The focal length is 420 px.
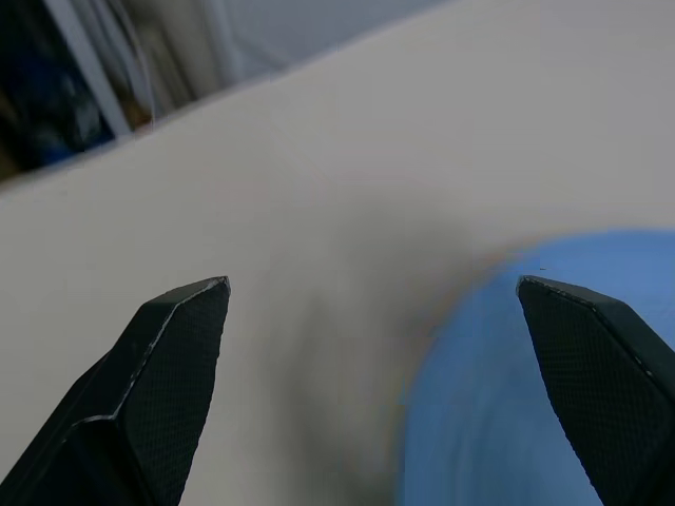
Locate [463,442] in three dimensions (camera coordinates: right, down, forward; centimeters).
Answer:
(3.7, 5.5, 12.1)

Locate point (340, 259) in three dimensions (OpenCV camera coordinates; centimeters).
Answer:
(0.1, 0.2, 17.2)

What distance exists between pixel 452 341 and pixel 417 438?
0.032 m

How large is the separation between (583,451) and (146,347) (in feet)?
0.256

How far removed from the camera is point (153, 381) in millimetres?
65

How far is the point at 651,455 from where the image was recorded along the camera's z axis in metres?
0.061

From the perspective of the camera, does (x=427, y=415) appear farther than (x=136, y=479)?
Yes

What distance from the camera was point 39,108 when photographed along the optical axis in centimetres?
92.7

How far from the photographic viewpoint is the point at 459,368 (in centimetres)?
12.9

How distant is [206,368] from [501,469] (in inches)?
3.53

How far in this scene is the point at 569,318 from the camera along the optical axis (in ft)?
0.264

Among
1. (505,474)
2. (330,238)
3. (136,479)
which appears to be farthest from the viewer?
(330,238)

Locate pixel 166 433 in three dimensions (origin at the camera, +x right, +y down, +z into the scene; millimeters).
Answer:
(-28, 29, 66)

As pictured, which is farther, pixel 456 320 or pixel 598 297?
pixel 456 320

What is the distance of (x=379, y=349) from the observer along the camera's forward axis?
0.146 metres

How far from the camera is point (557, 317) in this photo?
0.084 m

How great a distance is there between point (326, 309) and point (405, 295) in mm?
31

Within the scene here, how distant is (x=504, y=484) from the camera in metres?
0.115

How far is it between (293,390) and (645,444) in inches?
3.84

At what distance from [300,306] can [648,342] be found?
0.112m

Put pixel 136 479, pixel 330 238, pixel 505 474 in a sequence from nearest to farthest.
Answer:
pixel 136 479
pixel 505 474
pixel 330 238

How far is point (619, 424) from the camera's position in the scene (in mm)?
65

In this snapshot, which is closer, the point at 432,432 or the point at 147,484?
the point at 147,484
